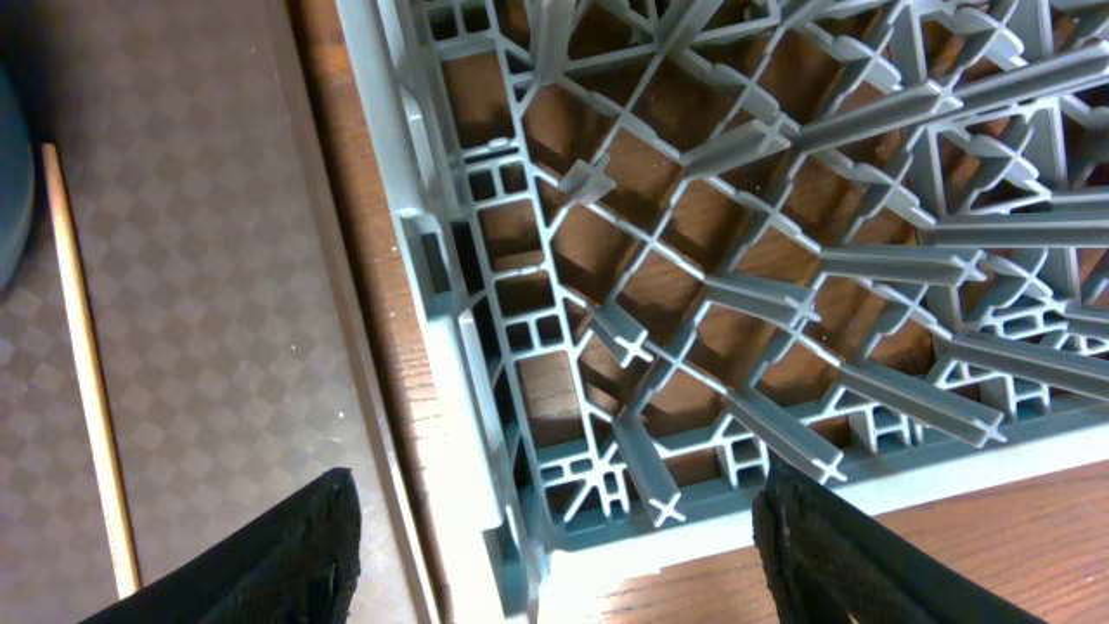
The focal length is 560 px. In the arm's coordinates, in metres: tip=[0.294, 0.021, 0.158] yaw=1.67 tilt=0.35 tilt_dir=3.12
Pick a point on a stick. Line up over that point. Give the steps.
Stick: at (97, 422)
Where the gripper would land: (535, 361)
Gap right in the picture ≈ -0.202 m
Gap up in the picture ≈ -0.030 m
Picture right, in the arm's axes = (cos(yaw), sin(yaw)) = (cos(1.67), sin(1.67)) = (-0.099, 0.995)
Picture up, in the arm's axes = (-sin(yaw), cos(yaw)) = (-0.995, -0.099)
Move = gap right × picture right + gap up × picture up = -0.202 × (-0.099, 0.995) + (-0.030) × (-0.995, -0.099) = (0.050, -0.198) m
New position = tip + move = (0.294, 0.021) + (0.050, -0.198) = (0.344, -0.177) m
Length of the move = √(0.050² + (-0.198)²) = 0.204 m
Lined up to begin with (within 0.02 m)? 0.204 ≥ 0.02, so no
